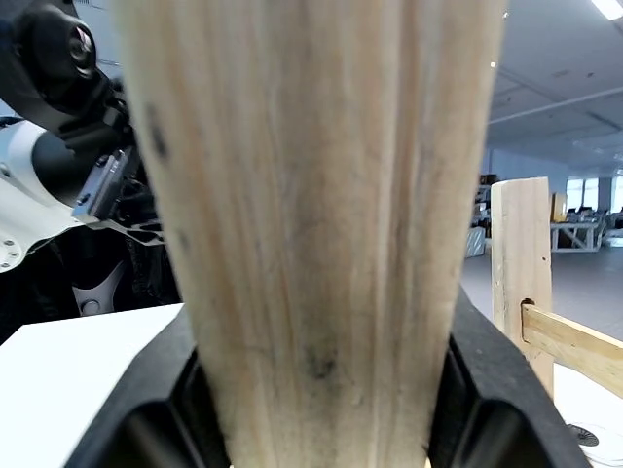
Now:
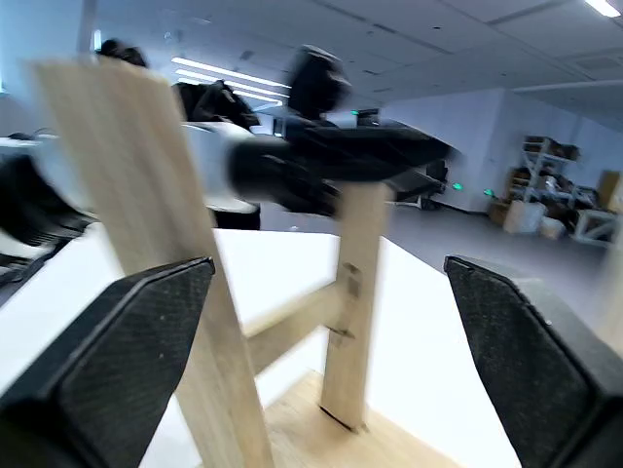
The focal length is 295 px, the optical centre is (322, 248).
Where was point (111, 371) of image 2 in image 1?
on the gripper
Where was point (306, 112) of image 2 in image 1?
hidden
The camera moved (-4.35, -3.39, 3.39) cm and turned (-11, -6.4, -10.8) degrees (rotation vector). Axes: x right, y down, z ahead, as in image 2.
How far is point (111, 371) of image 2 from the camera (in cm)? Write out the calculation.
In image 1: it moves with the camera, so can't triangulate
Depth by eye: about 5.8 cm
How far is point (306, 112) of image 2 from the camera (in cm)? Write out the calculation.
In image 1: hidden, so can't triangulate
Depth by eye: about 21.6 cm
